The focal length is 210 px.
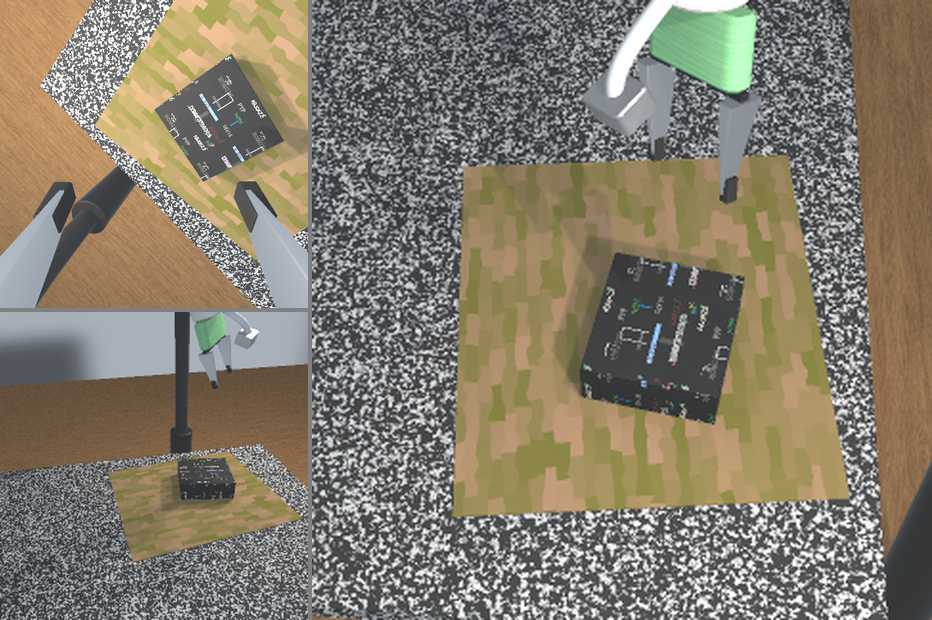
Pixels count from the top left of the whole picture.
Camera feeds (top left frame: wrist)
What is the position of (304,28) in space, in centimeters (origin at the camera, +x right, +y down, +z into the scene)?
(21.6, -17.9, 30.5)

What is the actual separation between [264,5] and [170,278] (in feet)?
5.369

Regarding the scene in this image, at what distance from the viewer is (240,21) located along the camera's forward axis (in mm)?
322

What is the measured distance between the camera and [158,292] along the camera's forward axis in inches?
62.65

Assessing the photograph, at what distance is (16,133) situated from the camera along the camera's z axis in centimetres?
145.3

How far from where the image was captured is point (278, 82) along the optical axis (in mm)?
334

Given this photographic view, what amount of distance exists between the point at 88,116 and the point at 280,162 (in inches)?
14.58

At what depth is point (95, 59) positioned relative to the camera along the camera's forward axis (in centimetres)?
39.6

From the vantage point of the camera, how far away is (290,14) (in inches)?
11.98

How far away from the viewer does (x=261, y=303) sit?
47.6 centimetres

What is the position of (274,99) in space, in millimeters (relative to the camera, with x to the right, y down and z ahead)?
(194, -87, 343)

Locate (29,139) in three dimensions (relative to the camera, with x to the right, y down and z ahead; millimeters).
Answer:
(-840, -94, 1442)

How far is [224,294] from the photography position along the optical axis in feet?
4.744

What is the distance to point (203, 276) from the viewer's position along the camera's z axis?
1.443 m
